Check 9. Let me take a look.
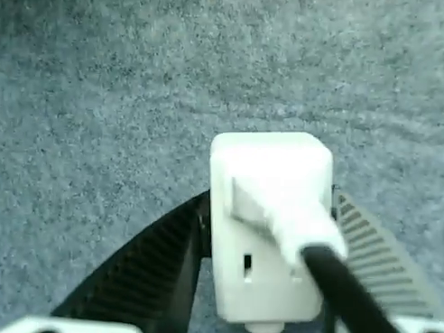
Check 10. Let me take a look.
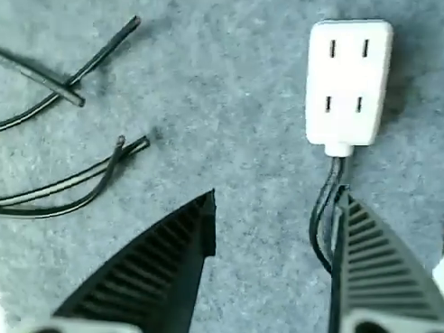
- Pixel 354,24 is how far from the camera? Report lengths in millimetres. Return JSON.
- {"estimate_mm": 145}
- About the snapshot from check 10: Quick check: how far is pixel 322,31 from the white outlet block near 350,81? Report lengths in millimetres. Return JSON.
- {"estimate_mm": 22}
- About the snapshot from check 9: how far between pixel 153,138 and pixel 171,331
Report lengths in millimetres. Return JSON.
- {"estimate_mm": 87}
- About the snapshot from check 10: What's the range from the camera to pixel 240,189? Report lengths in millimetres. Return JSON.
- {"estimate_mm": 205}
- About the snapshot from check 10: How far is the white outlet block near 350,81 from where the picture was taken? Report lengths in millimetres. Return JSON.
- {"estimate_mm": 153}
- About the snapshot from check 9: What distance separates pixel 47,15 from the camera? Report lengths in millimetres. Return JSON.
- {"estimate_mm": 177}
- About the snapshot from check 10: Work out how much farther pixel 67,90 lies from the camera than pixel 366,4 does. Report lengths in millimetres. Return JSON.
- {"estimate_mm": 45}
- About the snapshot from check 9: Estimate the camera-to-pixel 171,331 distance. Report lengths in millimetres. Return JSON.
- {"estimate_mm": 91}
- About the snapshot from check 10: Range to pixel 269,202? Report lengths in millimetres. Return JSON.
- {"estimate_mm": 204}
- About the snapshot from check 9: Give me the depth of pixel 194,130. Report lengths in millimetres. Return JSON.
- {"estimate_mm": 155}
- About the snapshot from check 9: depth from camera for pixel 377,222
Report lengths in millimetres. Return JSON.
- {"estimate_mm": 107}
